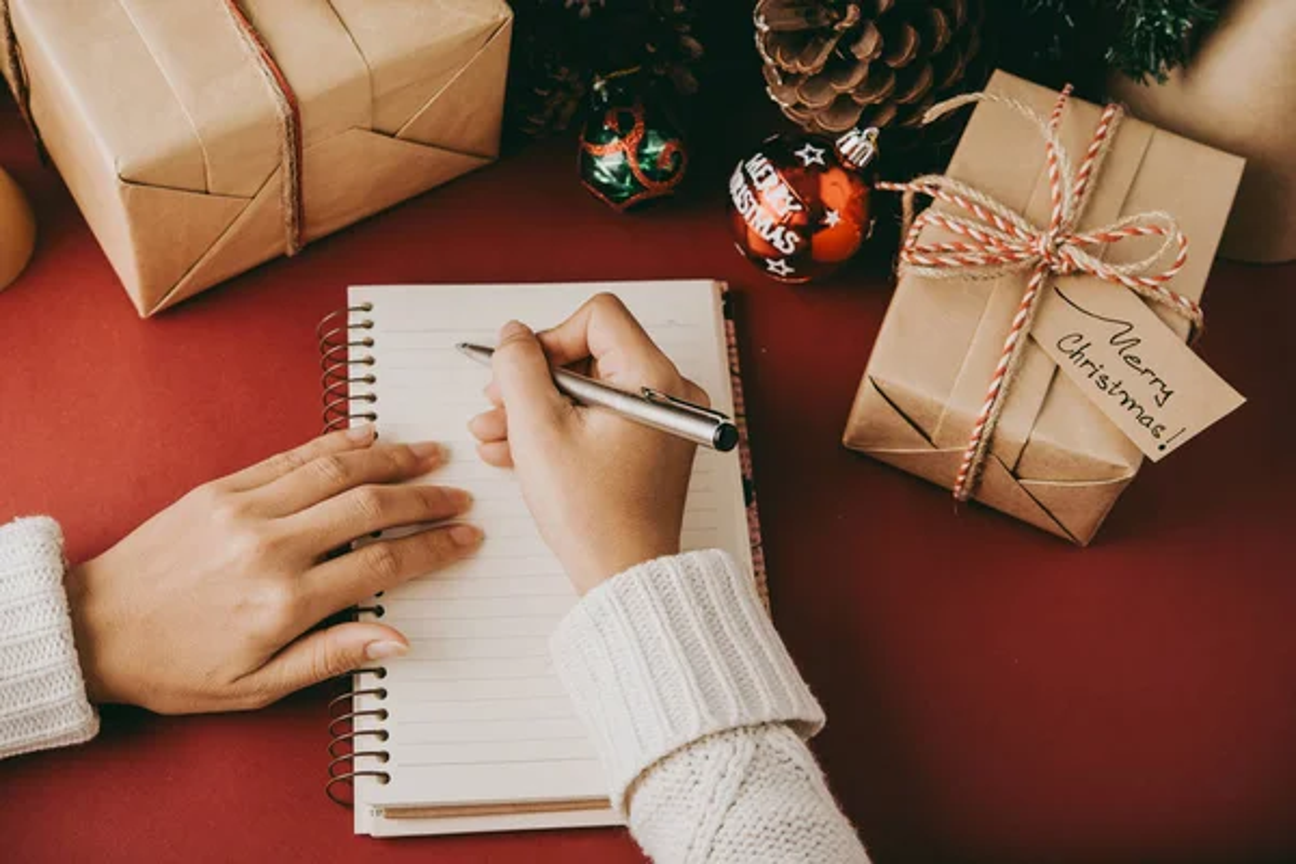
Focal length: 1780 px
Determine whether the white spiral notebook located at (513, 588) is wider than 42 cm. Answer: no
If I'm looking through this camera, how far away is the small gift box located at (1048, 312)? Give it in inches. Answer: approximately 26.8 in
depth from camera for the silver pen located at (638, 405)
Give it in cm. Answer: approximately 64.5 cm
